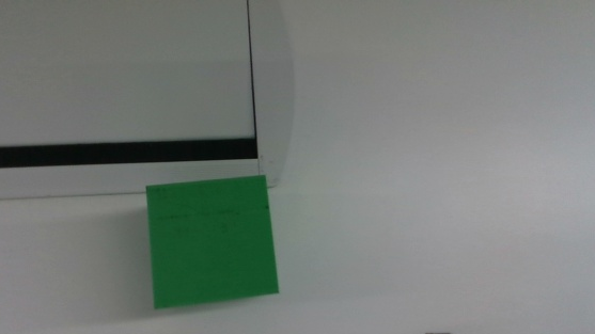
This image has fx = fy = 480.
(1) Jaw opening for the green cube at (210, 242)?
Solution: I'd say 0.051 m.
